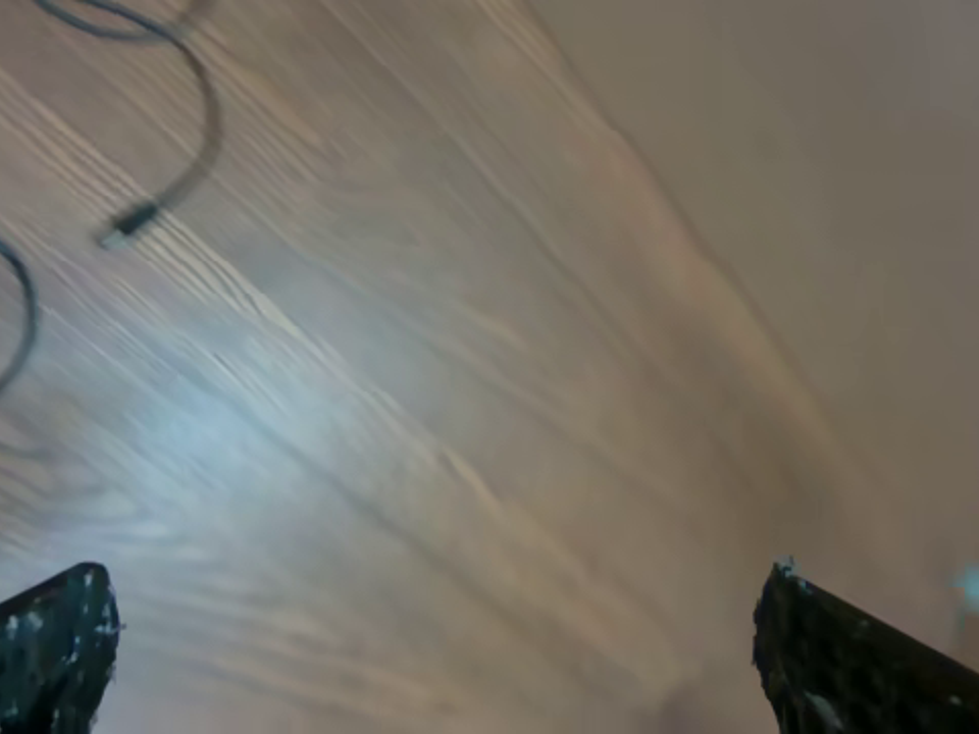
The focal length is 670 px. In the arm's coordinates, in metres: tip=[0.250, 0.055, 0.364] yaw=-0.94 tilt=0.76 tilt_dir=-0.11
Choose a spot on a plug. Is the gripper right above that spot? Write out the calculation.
Plug: at (127, 221)
Where the gripper would land: (112, 459)
Gap right in the image ≈ 0.001 m
Gap up in the image ≈ 0.151 m
Image right, in the arm's axes = (cos(yaw), sin(yaw)) = (cos(-0.94), sin(-0.94)) = (0.590, -0.808)
Image up, in the arm's axes = (-sin(yaw), cos(yaw)) = (0.808, 0.590)
Move = gap right × image right + gap up × image up = 0.001 × (0.590, -0.808) + 0.151 × (0.808, 0.590) = (0.123, 0.088) m
Goal = tip + move = (0.250, 0.055) + (0.123, 0.088) = (0.373, 0.143) m
Distance to move = √(0.123² + 0.088²) = 0.151 m
Lined up (within 0.02 m)? 0.151 ≥ 0.02, so no
